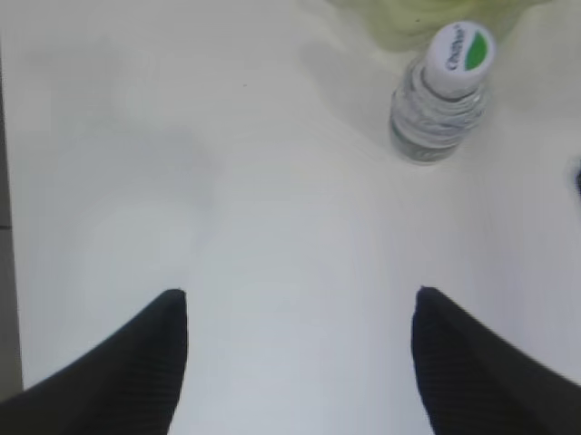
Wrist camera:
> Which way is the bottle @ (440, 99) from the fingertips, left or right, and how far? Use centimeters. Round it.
Roughly 8 centimeters right.
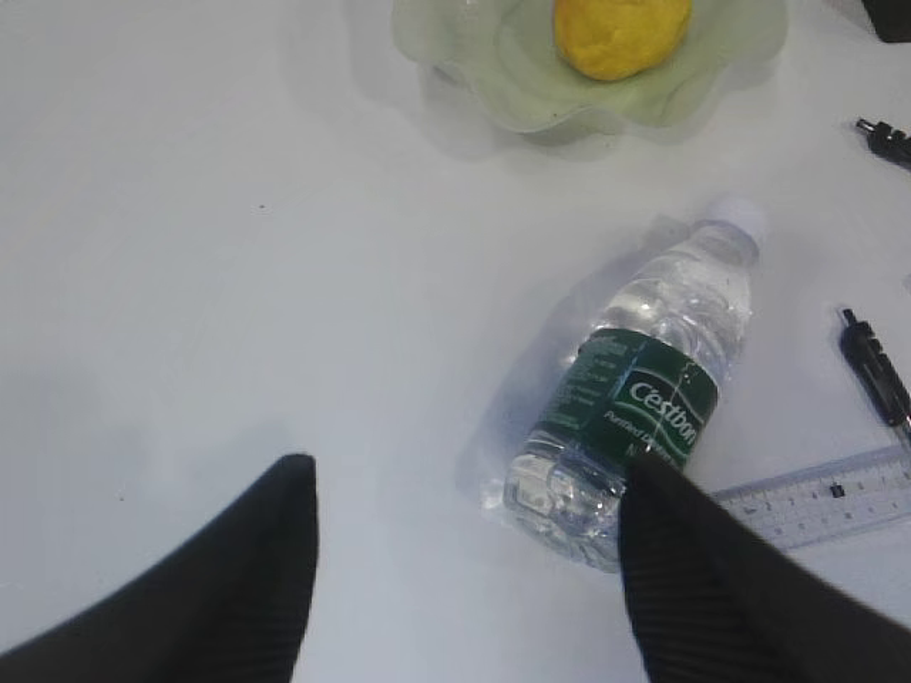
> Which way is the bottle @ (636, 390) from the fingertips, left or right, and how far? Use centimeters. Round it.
Roughly 7 centimeters right.
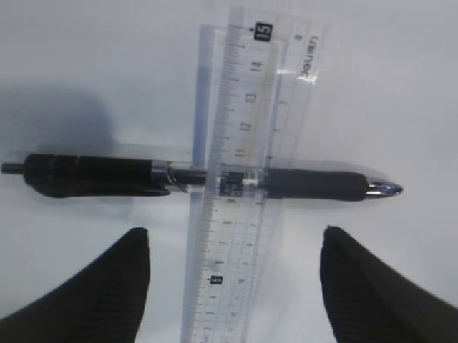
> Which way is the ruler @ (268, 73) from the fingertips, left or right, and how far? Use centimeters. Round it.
Roughly 1 centimeter right.
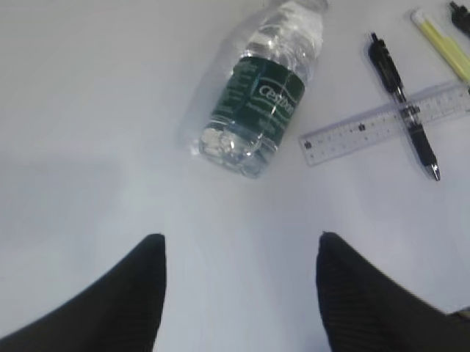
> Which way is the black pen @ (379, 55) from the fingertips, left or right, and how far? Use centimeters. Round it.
Roughly 13 centimeters right.
